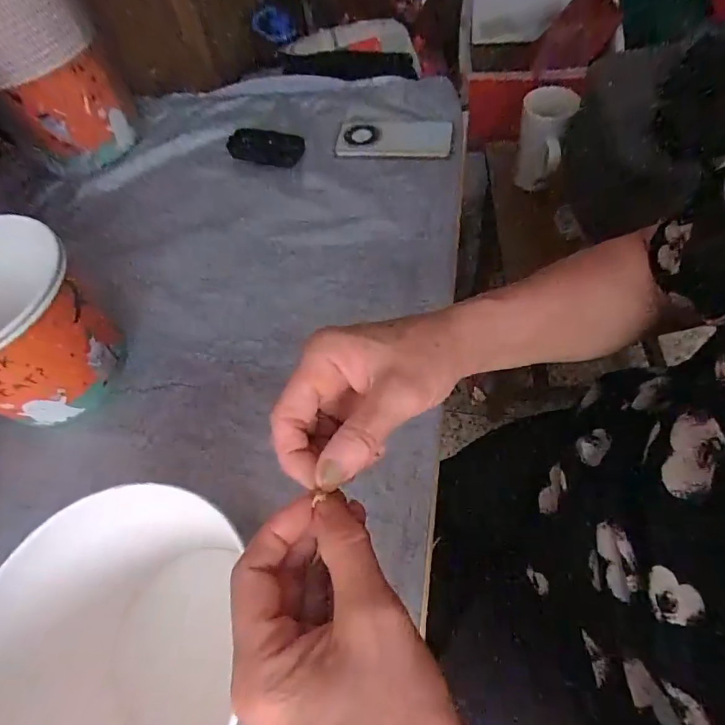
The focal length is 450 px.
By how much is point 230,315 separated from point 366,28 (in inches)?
33.59

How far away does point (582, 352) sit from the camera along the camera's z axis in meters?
0.35

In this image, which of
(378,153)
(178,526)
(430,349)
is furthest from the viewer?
(378,153)

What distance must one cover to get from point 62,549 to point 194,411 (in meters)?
0.18

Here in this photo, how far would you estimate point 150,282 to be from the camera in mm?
530

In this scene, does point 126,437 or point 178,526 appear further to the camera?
point 126,437

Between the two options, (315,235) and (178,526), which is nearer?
(178,526)

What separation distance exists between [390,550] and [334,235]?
1.197 ft

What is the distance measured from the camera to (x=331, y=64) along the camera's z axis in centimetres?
105.0

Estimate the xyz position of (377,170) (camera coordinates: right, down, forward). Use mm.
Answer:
(20, -258, 606)

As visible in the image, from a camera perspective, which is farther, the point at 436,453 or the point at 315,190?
the point at 315,190

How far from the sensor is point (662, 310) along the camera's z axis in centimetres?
35.0

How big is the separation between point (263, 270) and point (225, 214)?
4.27 inches

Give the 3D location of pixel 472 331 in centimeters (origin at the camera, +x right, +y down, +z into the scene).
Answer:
(6.7, -1.9, 27.6)

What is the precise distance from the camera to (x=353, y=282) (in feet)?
1.71

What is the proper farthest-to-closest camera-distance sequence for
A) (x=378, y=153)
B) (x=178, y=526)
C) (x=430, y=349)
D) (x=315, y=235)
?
(x=378, y=153) > (x=315, y=235) > (x=178, y=526) > (x=430, y=349)

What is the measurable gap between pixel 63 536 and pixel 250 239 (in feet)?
1.28

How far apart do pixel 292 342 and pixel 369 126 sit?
0.36 meters

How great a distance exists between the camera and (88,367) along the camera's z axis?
1.401ft

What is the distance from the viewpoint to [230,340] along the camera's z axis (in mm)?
490

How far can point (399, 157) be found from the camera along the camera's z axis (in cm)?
61.7

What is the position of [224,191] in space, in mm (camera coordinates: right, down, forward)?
(-182, -225, 595)

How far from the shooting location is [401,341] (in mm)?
249
